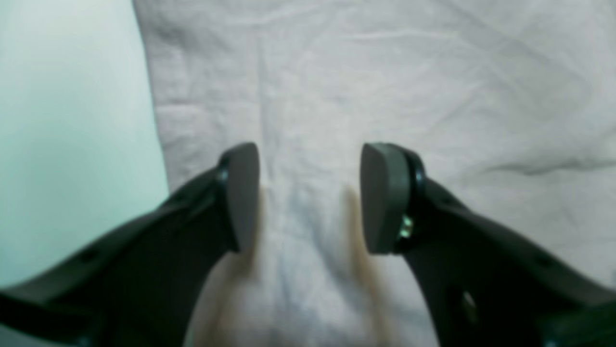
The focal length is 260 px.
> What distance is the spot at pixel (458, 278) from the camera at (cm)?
7.0 cm.
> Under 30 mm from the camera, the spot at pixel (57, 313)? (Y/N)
N.
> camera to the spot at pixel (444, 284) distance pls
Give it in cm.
7.6 cm.
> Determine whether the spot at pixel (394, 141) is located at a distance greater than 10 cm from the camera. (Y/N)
Y.
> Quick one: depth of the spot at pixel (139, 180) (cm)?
14.1 cm.
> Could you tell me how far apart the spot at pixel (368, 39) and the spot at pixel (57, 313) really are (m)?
0.175 m.
